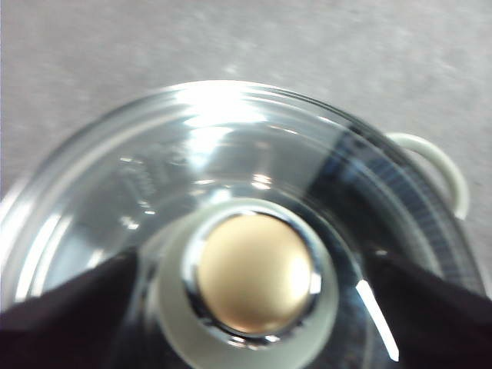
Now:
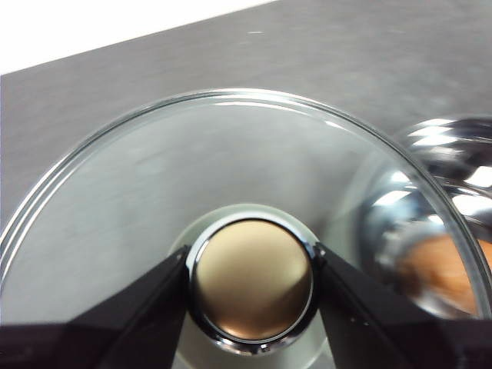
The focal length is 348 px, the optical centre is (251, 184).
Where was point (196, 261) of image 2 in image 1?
moved
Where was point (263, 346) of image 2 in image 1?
moved
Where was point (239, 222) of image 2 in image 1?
moved
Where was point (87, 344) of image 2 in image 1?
on the gripper
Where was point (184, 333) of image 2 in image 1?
moved
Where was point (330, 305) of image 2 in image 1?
on the gripper
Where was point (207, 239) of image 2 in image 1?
moved
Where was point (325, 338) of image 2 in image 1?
moved
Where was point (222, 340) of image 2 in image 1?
moved
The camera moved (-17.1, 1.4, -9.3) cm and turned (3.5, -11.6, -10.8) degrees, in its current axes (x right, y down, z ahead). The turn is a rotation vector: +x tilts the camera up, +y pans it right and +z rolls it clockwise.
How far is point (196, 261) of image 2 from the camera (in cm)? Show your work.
In image 1: it moved, so can't triangulate
Depth by eye ≈ 10.9 cm
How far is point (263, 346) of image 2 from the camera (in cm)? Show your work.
In image 1: it moved, so can't triangulate
Depth by eye ≈ 10.3 cm
